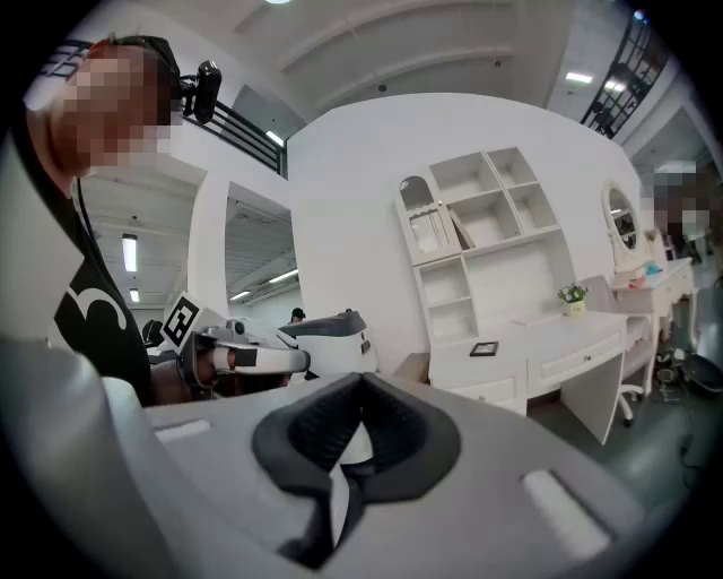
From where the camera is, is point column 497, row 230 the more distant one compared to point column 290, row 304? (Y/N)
N

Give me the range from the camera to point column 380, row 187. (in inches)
Approximately 53.8 inches.

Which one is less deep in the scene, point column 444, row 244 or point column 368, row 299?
The nearer one is point column 444, row 244.

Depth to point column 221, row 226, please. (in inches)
Depth: 40.6 inches.

